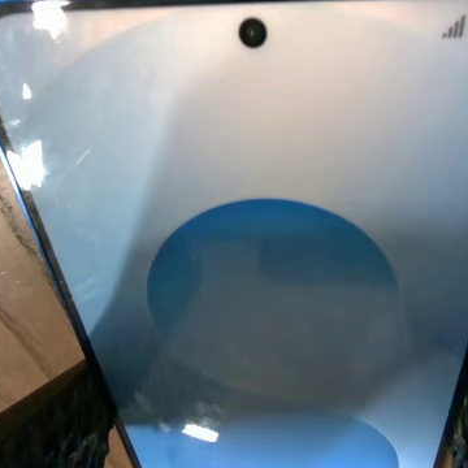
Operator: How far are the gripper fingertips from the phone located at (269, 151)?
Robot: 57 millimetres from the fingertips.
